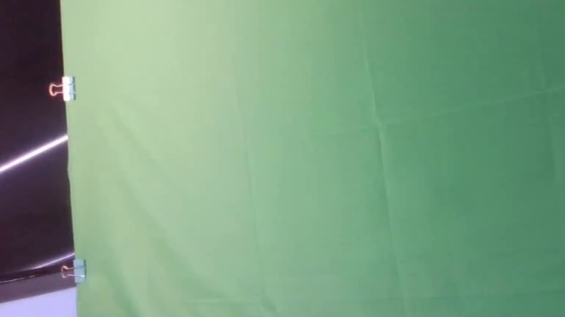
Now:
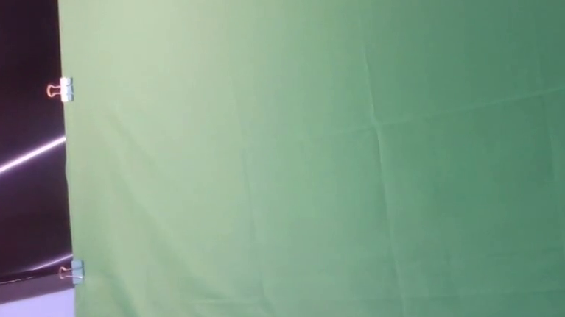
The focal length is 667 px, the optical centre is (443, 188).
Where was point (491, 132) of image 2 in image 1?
[493, 132]
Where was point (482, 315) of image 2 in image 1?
[484, 315]
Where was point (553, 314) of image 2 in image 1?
[555, 314]
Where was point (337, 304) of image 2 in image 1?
[339, 304]
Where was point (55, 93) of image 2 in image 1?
[57, 91]
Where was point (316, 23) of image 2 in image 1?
[318, 22]
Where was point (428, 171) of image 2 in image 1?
[430, 171]
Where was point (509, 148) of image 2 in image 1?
[511, 147]
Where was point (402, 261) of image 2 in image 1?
[404, 260]
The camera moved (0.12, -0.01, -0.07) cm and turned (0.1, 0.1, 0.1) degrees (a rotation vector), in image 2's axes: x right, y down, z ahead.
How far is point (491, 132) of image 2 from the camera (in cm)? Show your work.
In image 1: (493, 132)
Lens distortion: small
Corrected for the turn = (493, 132) rotated by (-0.1, -0.1, -0.1) degrees = (492, 133)
Parallax in x = 492 - 491 = 1 px, too small to triangulate
Depth ≈ 71.4 cm
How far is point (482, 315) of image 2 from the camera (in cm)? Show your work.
In image 1: (484, 315)
Lens distortion: small
Corrected for the turn = (484, 315) rotated by (-0.1, -0.1, -0.1) degrees = (483, 316)
Parallax in x = 483 - 482 = 1 px, too small to triangulate
Depth ≈ 72.4 cm
